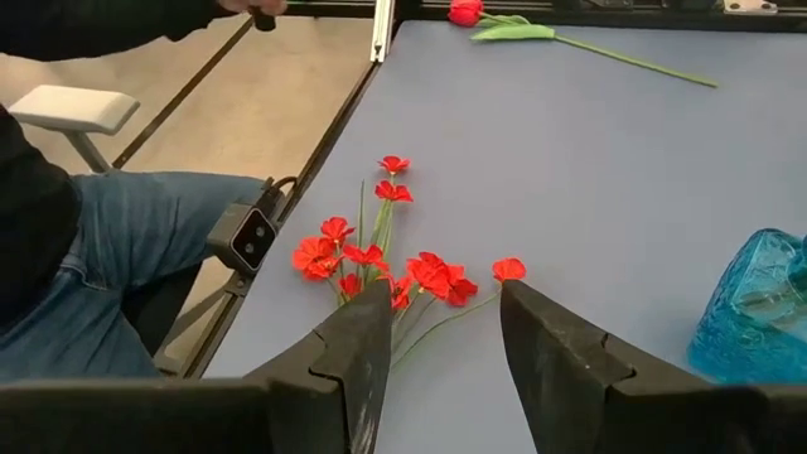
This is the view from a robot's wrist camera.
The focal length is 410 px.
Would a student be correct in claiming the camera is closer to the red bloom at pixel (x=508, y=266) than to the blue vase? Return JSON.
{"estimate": "no"}

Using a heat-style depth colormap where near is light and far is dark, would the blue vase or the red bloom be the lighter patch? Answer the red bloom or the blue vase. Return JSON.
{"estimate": "the blue vase"}

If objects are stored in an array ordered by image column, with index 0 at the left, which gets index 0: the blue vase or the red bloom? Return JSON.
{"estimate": "the red bloom"}

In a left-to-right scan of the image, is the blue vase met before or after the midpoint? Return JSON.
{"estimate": "after"}

